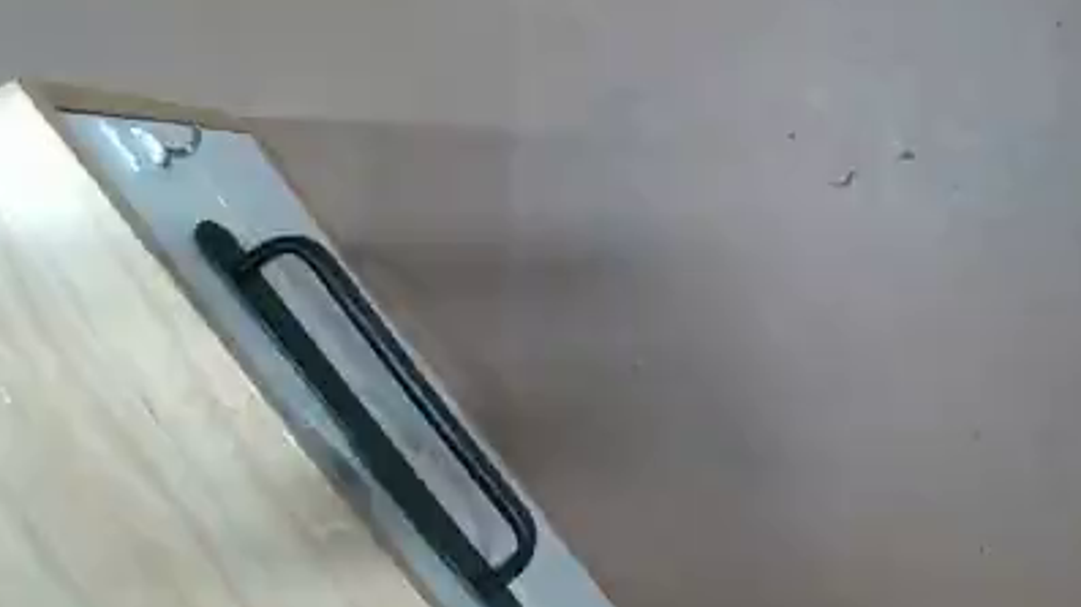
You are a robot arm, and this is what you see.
So how long's the black drawer handle located at (488, 581)? Answer in a sentence.
The longest visible dimension of the black drawer handle located at (488, 581) is 0.172 m.
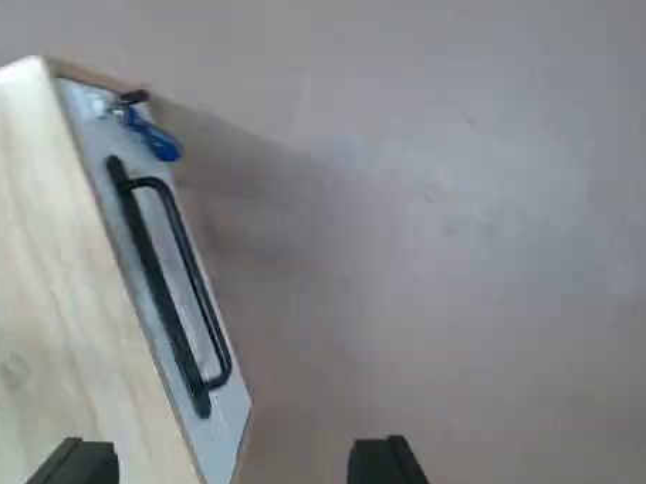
So how long's the black handle located at (198, 388)? Answer in a sentence.
The longest visible dimension of the black handle located at (198, 388) is 0.174 m.
